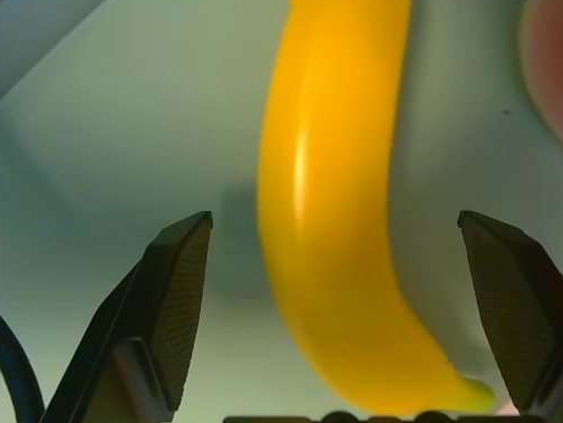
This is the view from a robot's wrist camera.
1. What's the distance from my viewpoint to the yellow banana at [333, 155]?
(A) 4.5 inches (B) 9.0 inches
A
2. What is the depth value of the surface at [275, 256]?
(A) 0.8 inches (B) 2.7 inches (C) 1.5 inches (D) 5.0 inches
D
3. As seen in the photo, which lies farther from the camera: the surface at [200, 75] or the surface at [107, 364]?
(A) the surface at [200, 75] (B) the surface at [107, 364]
A
4. Is the surface at [447, 240] further away from the camera than the surface at [553, 403]?
(A) Yes (B) No
A
5. I need the actual distance from the yellow banana at [333, 155] to the surface at [434, 167], not the on-screen one.
(A) 1.0 inches (B) 1.8 inches (C) 3.2 inches (D) 0.6 inches
B
6. please estimate depth for the surface at [434, 167]
(A) 9.1 inches (B) 3.4 inches (C) 5.6 inches (D) 14.9 inches
C
7. What's the distance between the surface at [200, 75] and the surface at [107, 364]?
(A) 14.2 inches (B) 7.0 inches (C) 3.4 inches
C
